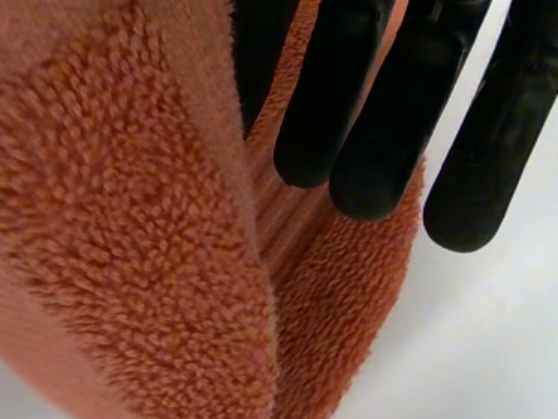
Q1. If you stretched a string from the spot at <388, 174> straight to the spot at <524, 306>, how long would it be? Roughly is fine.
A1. 114 millimeters

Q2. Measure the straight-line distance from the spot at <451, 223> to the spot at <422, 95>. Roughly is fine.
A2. 28 millimeters

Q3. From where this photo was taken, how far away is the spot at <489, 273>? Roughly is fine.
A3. 205 millimeters

